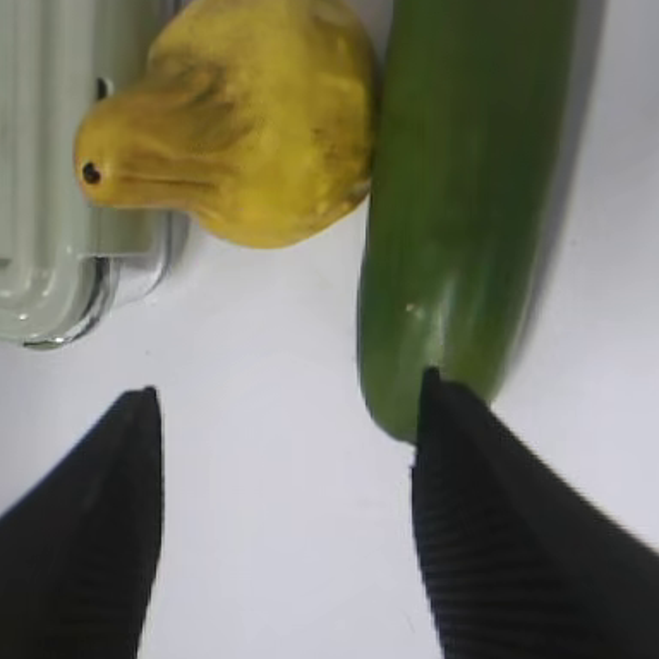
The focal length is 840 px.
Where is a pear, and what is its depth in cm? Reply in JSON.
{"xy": [242, 112], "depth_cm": 20.3}
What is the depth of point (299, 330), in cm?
27.0
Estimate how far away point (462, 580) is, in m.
0.097
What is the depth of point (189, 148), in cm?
19.8
